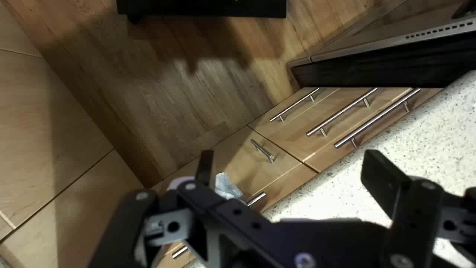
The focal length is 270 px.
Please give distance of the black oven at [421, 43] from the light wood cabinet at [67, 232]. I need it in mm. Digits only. 819
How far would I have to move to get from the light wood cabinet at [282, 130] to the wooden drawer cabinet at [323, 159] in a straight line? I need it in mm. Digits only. 314
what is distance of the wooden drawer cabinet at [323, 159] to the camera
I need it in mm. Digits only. 540
